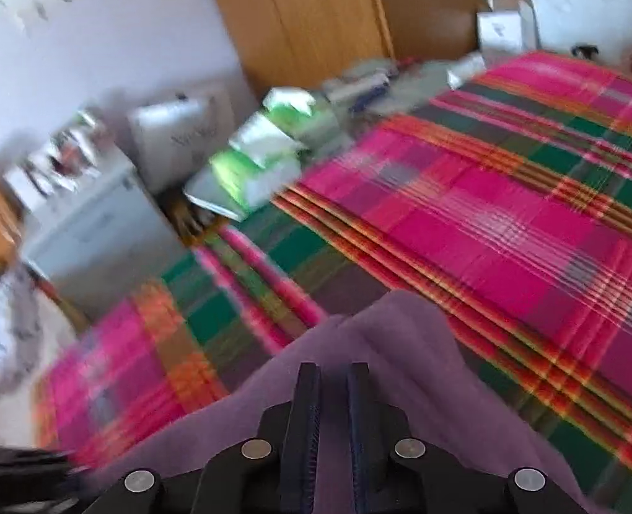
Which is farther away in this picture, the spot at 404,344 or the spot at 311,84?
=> the spot at 311,84
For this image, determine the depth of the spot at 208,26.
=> approximately 130.4 cm
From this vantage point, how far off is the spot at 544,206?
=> approximately 22.7 cm
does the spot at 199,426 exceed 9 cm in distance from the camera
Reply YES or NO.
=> YES
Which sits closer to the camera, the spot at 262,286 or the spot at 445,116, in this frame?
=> the spot at 262,286
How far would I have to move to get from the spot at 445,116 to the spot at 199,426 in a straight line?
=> approximately 33.6 cm
